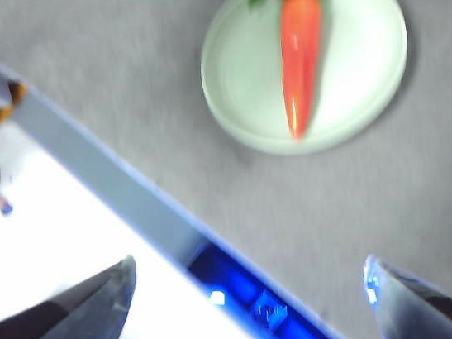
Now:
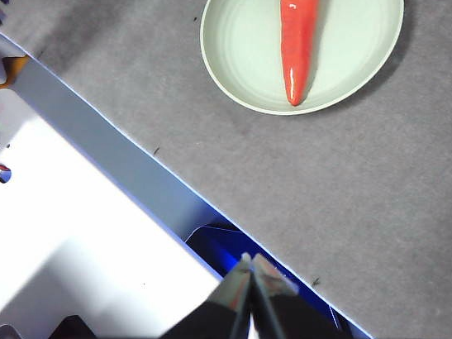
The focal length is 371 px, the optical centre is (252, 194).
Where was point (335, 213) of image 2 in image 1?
[343, 247]
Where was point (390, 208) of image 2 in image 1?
[398, 241]
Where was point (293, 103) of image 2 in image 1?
[296, 135]
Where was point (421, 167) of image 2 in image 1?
[429, 198]
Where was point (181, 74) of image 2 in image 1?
[182, 105]
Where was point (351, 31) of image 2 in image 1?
[352, 62]
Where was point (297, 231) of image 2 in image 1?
[304, 266]
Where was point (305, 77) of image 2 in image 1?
[307, 109]
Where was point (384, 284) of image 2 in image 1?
hidden
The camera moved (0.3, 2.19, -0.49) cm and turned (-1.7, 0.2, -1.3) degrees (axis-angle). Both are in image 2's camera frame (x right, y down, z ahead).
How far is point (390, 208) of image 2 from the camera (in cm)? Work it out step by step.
Same point in image 1: (398, 241)
Lens distortion: small
Corrected for the turn = (398, 241) rotated by (1.7, -0.2, 1.3) degrees = (395, 233)
Parallax in y = 233 - 208 = 25 px
Pixels from centre = 233 - 194 = 39 px
Depth = (focal length · move down - pixels from centre · move ahead) / parallax = (371 · 2.19 - 39 · (-0.49)) / 25 = (812.49 - (-19.11)) / 25 = 831.6 / 25 = 33.3 cm
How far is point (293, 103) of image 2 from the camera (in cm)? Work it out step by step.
Same point in image 1: (296, 135)
Lens distortion: small
Corrected for the turn = (296, 135) rotated by (1.7, -0.2, 1.3) degrees = (296, 125)
Parallax in y = 125 - 103 = 22 px
Pixels from centre = 125 - 194 = -69 px
Depth = (focal length · move down - pixels from centre · move ahead) / parallax = (371 · 2.19 - (-69) · (-0.49)) / 22 = (812.49 - 33.81) / 22 = 778.68 / 22 = 35.4 cm
